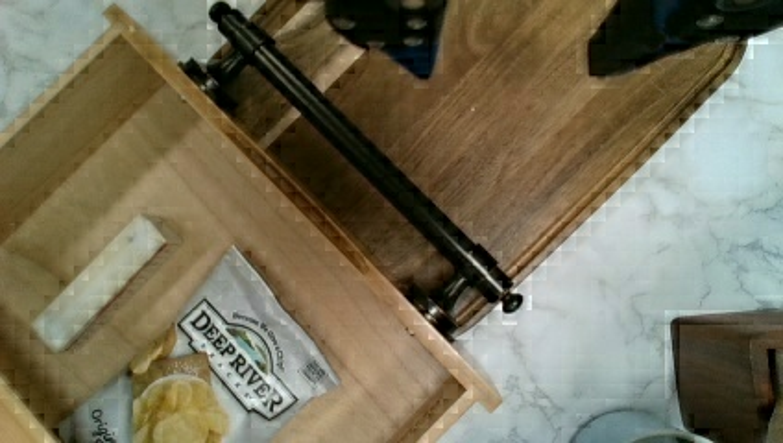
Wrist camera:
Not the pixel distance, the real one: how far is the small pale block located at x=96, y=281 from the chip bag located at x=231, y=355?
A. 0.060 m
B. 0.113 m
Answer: B
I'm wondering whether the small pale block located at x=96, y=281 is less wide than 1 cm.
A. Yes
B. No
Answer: B
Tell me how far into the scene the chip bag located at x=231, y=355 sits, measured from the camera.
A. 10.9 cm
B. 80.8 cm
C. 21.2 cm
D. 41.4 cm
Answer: D
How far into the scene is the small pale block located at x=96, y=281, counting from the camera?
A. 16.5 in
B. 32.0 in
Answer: A
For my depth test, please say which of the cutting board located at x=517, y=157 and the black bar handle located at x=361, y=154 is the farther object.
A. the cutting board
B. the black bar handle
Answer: A
